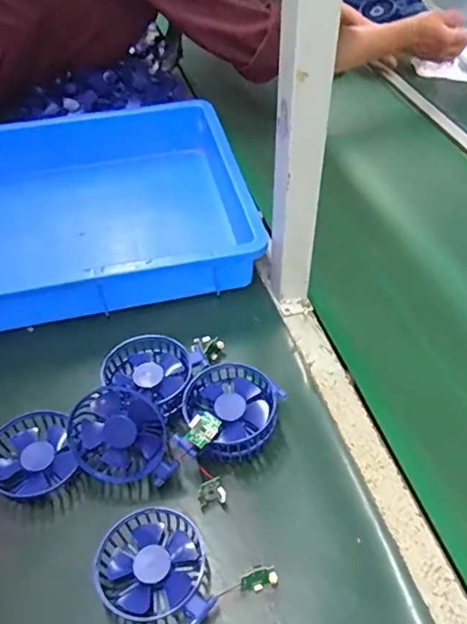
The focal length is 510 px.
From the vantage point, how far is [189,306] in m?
0.670

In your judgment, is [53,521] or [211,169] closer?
[53,521]

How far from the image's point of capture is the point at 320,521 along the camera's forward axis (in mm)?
454

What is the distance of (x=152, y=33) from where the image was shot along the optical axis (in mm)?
1241

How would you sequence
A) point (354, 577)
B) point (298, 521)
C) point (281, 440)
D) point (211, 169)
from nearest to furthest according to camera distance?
point (354, 577), point (298, 521), point (281, 440), point (211, 169)

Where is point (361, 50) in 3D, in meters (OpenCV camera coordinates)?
(0.230, -0.459, 0.934)

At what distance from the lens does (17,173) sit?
0.878 metres

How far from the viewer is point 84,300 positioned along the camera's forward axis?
0.636m

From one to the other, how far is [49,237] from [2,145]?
0.173 m

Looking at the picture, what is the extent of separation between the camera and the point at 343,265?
680 millimetres

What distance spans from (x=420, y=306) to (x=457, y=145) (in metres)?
0.401

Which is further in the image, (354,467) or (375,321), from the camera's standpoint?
(375,321)

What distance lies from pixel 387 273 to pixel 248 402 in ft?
0.999

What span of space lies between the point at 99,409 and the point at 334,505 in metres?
0.242

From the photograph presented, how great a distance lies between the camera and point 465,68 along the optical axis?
3.625ft

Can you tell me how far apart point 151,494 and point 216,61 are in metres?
0.987

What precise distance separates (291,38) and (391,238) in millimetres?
350

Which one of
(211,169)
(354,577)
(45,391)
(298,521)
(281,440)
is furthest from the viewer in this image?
(211,169)

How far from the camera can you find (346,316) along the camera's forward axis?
25.45 inches

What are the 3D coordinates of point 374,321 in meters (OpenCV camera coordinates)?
(0.183, 0.015, 0.648)

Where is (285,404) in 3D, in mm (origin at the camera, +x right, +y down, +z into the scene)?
(57, 100, 535)

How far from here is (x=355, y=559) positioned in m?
0.424

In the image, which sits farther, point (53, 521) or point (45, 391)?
point (45, 391)
